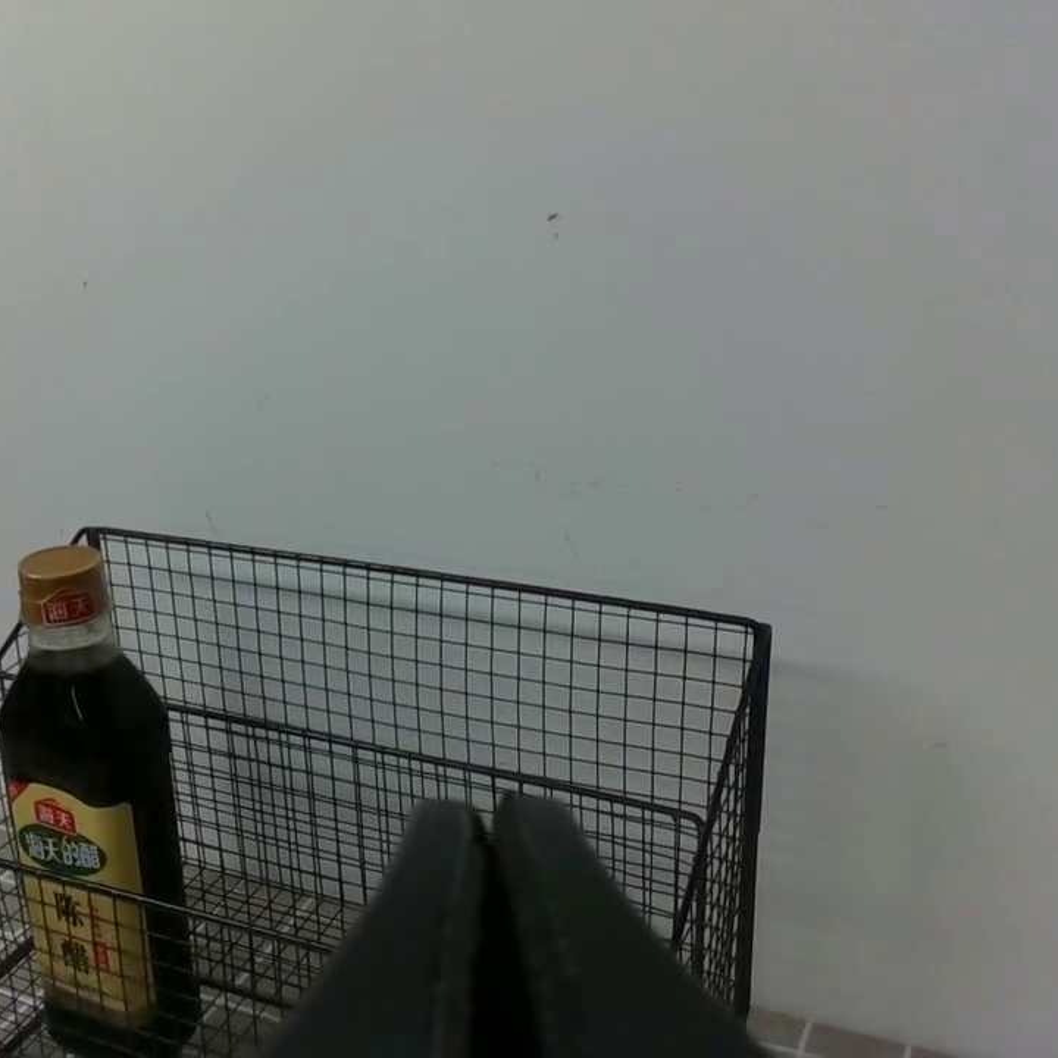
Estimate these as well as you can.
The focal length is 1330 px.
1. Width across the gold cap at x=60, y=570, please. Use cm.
3.4 cm
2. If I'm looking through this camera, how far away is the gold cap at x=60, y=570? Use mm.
Maybe 552 mm.
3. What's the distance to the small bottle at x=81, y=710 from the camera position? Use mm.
Depth: 559 mm.
